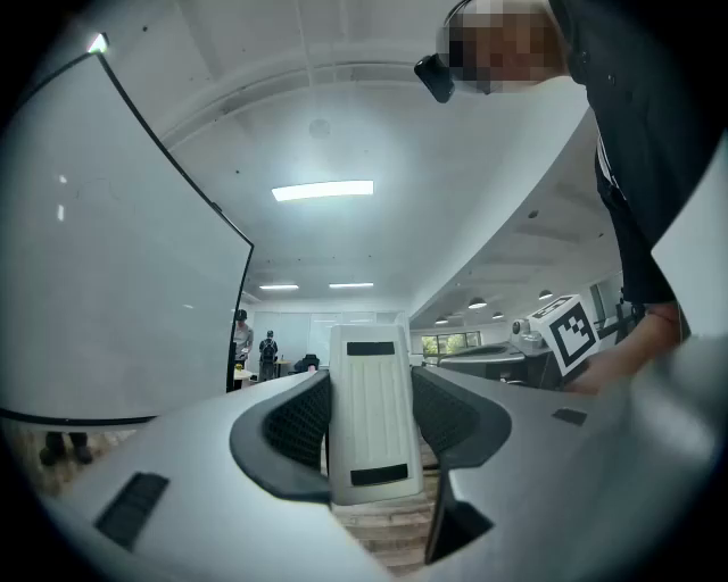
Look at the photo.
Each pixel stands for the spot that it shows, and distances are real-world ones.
As the crow flies, pixel <315, 169> to pixel <256, 173> is 1.04 metres.
The distance separating pixel <347, 166> and pixel <300, 151> is roughly 0.75 metres.
The actual distance between pixel <380, 239> and pixel <502, 272> is close to 3.33 metres.
Pixel <347, 166> has a depth from the camera of 2.37 metres.
The z-distance from the camera to pixel <315, 169> is 2.39 metres.
Measured from the camera, pixel <300, 151> is 2.06 metres away.
The distance between the camera and pixel <340, 265> comes out to 5.37 metres.
Of pixel <256, 173> and pixel <502, 272>, the lower depth value goes to pixel <256, 173>.
